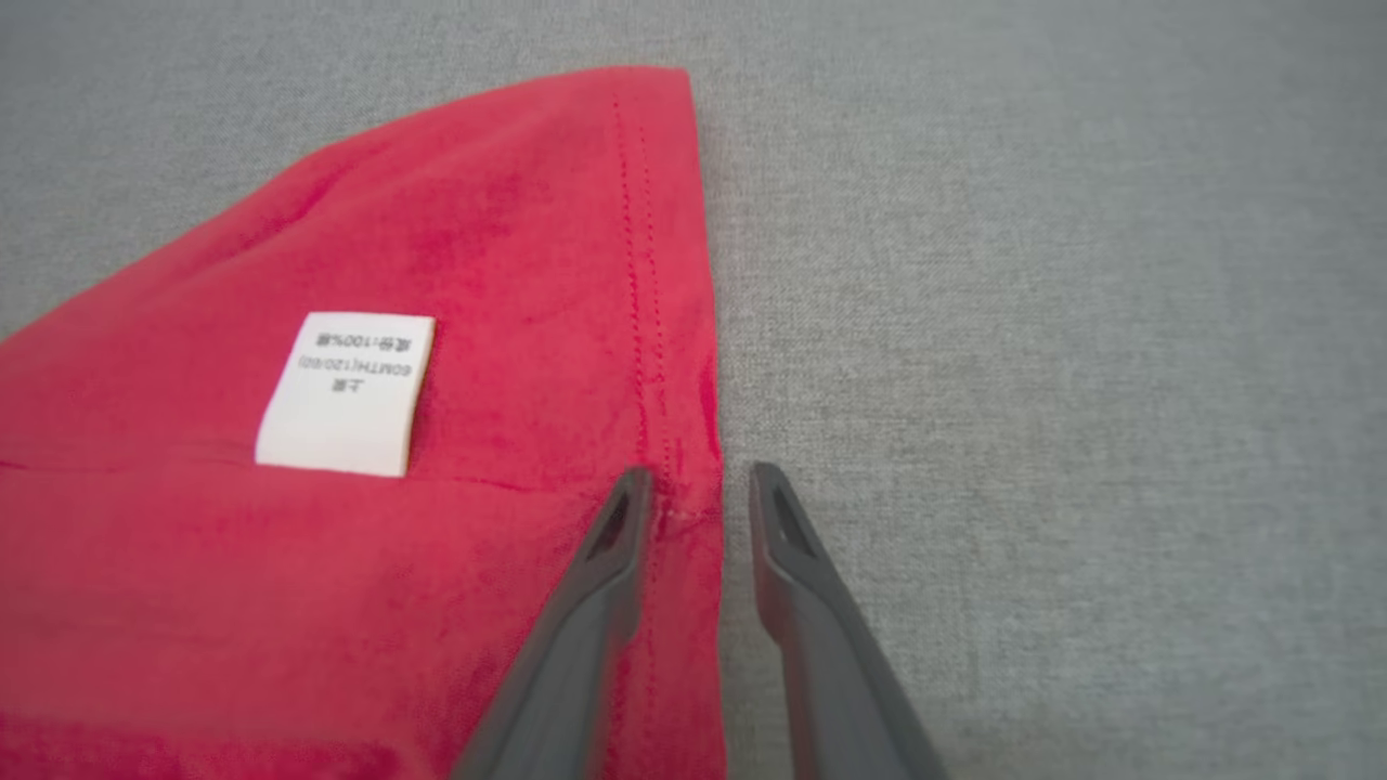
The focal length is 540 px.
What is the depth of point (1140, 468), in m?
0.104
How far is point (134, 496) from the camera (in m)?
0.100
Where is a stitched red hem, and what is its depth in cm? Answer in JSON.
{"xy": [683, 356], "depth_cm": 10.5}
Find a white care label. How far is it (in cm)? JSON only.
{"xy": [346, 393], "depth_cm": 10.2}
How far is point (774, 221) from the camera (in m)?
0.125
